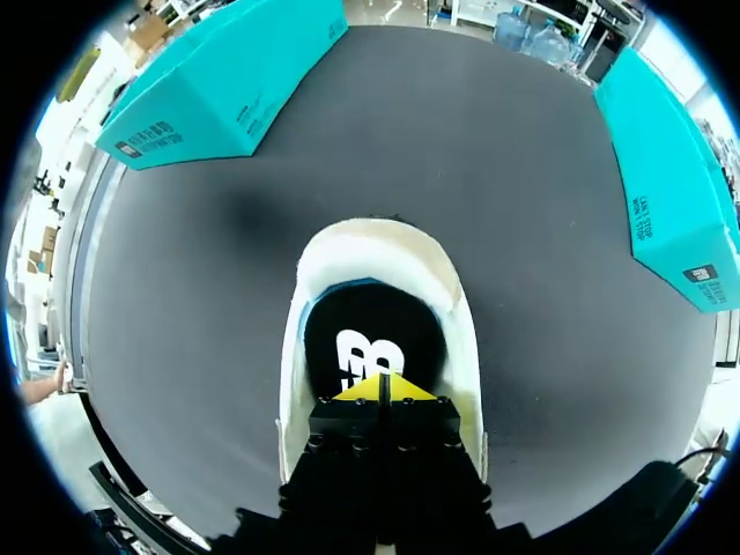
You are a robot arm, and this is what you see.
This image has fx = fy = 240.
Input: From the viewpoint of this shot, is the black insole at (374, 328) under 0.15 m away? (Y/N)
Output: Y
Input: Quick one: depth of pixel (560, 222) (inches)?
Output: 6.8 in
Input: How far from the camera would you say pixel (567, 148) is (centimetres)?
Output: 18.0 cm
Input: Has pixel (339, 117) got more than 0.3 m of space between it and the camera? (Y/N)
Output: N
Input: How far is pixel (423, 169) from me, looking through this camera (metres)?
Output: 0.186 m
